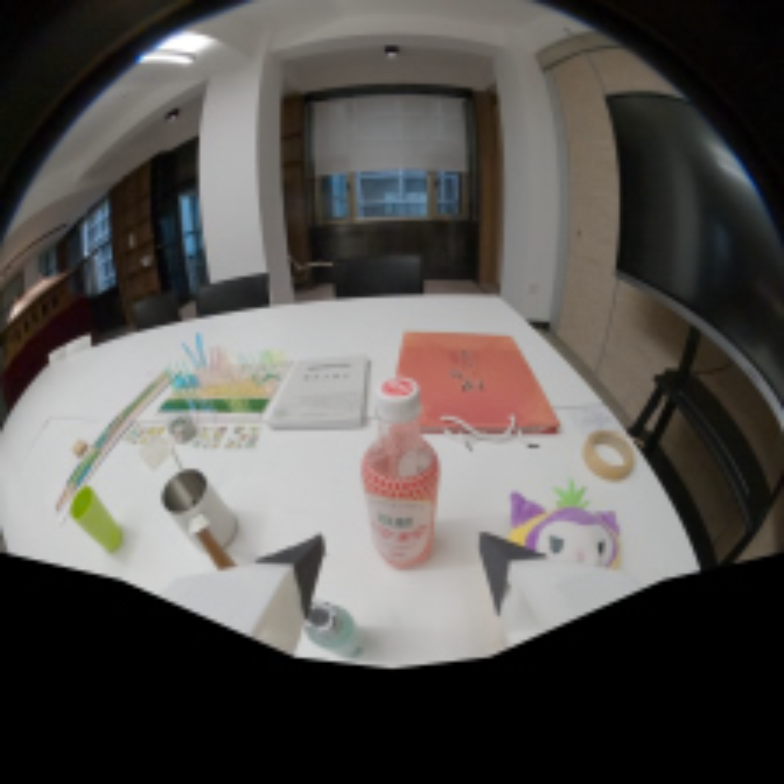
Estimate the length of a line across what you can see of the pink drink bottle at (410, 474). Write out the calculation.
True size ≈ 5.9 cm
Endpoints: (362, 474), (439, 474)
Size in pixels = 439 − 362 = 77 px
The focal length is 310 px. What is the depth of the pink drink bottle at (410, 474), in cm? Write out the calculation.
Depth = focal length × true size ÷ size in pixels = 310 × 5.9 ÷ 77 = 23.8 cm
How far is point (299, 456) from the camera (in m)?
0.46
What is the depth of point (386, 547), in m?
0.27
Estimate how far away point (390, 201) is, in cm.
394.4
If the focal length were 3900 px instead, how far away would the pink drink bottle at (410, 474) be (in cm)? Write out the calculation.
Depth = focal length × true size ÷ size in pixels = 3900 × 5.9 ÷ 77 = 298.8 cm
